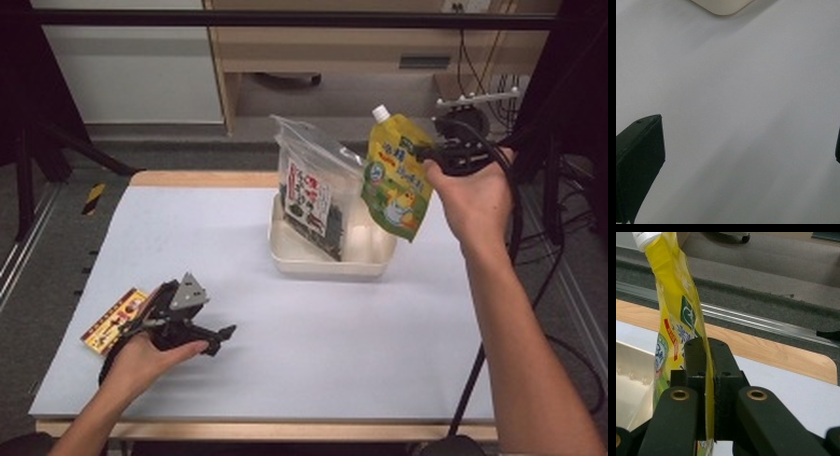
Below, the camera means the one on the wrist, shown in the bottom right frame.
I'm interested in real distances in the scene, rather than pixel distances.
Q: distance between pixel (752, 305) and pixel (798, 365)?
0.95 m
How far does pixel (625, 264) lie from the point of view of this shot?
1.49 m
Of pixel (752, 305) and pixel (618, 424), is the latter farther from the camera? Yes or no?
No
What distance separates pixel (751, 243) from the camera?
1.77 m
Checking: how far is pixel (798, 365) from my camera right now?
0.48 m
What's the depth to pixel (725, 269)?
1.56 m
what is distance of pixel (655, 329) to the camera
0.48 m
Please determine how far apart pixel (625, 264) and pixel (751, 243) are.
0.93 m
